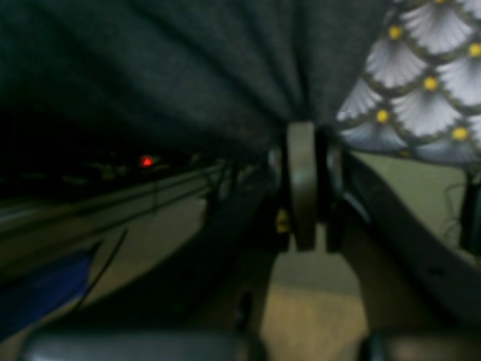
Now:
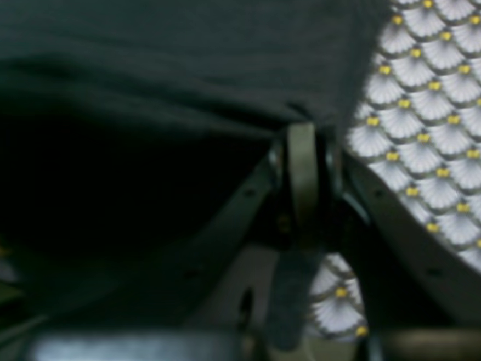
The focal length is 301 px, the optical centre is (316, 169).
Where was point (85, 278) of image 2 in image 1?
[85, 62]
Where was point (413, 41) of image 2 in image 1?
out of view
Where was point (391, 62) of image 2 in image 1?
out of view
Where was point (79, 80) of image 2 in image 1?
out of view
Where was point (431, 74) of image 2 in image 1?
out of view
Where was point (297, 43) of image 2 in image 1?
out of view
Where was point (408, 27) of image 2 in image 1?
out of view
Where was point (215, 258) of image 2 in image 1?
on the gripper
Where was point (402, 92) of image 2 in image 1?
out of view
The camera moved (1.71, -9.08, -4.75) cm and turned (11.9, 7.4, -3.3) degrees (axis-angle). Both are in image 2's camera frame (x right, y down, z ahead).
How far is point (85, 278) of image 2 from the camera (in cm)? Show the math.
In image 1: (85, 62)
Lens distortion: small
With the camera's turn undone = (85, 62) rotated by (-11.9, -7.4, 3.3) degrees = (38, 106)
Parallax in y = 106 - 278 = -172 px
Pixels from centre = 106 - 169 = -63 px
Depth = (focal length * move down - pixels from centre * move ahead) / parallax = (301 * (-9.08) - (-63) * (-4.75)) / (-172) = (-2733.08 - 299.25) / (-172) = -3032.33 / (-172) = 17.6 cm
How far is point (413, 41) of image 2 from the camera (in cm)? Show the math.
In image 1: out of view, so can't triangulate
Depth ≈ 22.5 cm
